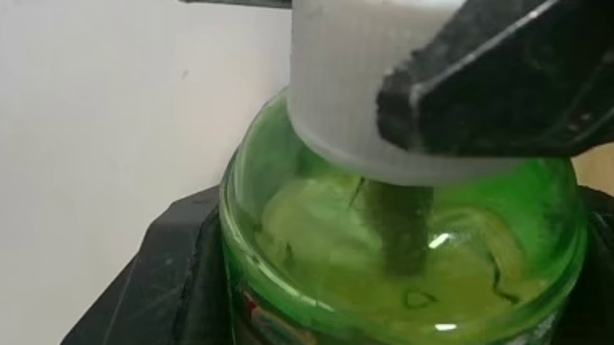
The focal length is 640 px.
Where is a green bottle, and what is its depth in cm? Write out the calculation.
Location: (397, 308)
Edge pixels: (227, 250), (552, 325)
Size in the image = sqrt((552 - 227)**2 + (325 - 250)**2) = 334 px
Real size ~ 3.6 cm
Depth = focal length * real size / size in the image = 640 * 3.6 / 334 = 6.9 cm
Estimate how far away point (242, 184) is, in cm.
7.3
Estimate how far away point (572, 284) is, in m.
0.07
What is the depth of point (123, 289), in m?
0.07
